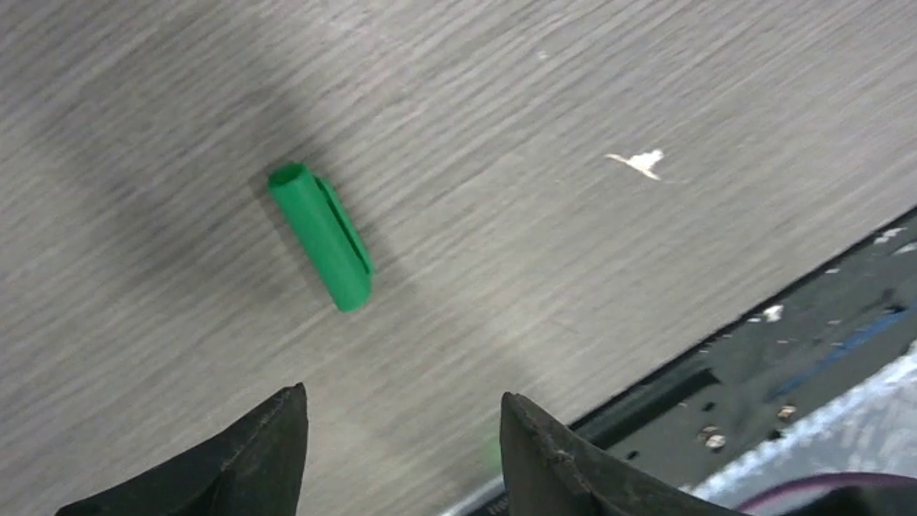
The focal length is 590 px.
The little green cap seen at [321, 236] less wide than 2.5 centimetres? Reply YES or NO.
YES.
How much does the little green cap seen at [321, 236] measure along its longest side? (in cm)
4.3
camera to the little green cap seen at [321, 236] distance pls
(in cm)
15.2
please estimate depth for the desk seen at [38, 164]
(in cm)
13.0
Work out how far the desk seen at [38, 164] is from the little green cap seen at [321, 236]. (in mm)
65
